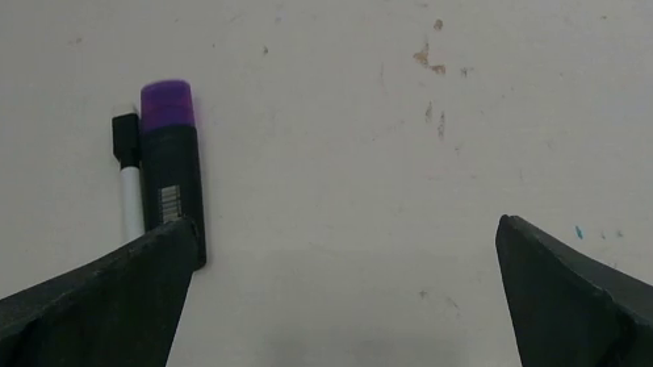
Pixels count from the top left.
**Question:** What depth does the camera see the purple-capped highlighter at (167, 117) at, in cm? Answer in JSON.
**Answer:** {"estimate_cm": 25.5}

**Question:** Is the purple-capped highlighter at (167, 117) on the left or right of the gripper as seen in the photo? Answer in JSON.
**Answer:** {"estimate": "left"}

